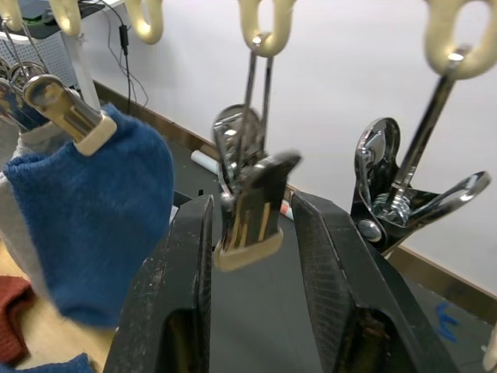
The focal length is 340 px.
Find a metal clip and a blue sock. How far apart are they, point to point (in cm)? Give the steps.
Metal clip: at (92, 121), depth ≈ 15.1 cm
Blue sock: at (96, 210), depth ≈ 17.5 cm
Offset across the image ≈ 4.4 cm
Depth offset = 17.5 - 15.1 = 2.4 cm
Total distance = √(offset across the image² + depth offset²) = √(4.4² + 2.4²) = 5.0 cm
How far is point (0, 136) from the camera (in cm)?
18.2
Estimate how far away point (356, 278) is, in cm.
6.4
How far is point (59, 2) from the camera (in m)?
0.10
